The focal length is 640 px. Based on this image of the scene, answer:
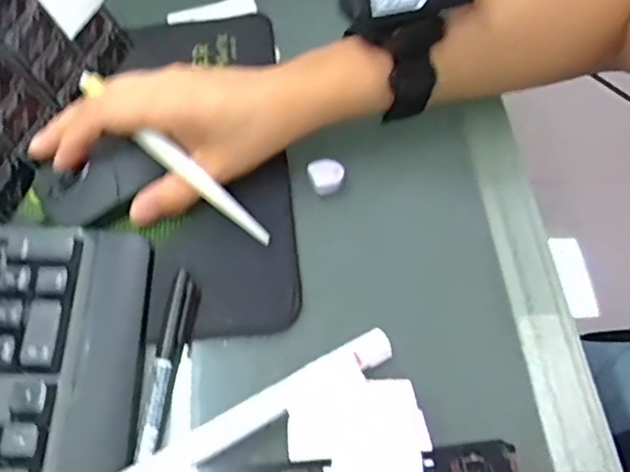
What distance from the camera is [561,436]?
32.7 cm

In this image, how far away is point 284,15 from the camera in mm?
581

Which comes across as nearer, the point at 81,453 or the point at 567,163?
the point at 81,453

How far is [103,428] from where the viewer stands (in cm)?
30.8

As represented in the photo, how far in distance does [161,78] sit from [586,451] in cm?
28.8

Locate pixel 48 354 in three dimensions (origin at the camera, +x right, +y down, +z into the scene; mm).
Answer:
(-129, 57, 305)

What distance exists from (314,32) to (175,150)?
11.38 inches

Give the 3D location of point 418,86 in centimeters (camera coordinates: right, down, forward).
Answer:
(6.0, -8.7, 37.0)

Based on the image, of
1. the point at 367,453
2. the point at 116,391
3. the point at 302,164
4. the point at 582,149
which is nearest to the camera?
the point at 367,453

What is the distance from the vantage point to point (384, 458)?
0.277 metres

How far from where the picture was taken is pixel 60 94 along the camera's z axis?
1.330ft

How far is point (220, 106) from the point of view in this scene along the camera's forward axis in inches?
13.70

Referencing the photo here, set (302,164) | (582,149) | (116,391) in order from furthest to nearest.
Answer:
(582,149) > (302,164) > (116,391)

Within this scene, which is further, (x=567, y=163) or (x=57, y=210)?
(x=567, y=163)

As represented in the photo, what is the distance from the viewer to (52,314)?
31.8 cm

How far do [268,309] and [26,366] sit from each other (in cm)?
12.5

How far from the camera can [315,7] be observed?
1.869ft

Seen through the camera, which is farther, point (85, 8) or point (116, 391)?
point (85, 8)

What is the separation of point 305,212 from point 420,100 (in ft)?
0.314

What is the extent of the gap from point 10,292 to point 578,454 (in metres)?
0.292

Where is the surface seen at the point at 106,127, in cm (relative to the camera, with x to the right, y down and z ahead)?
(-11.3, -5.9, 33.6)
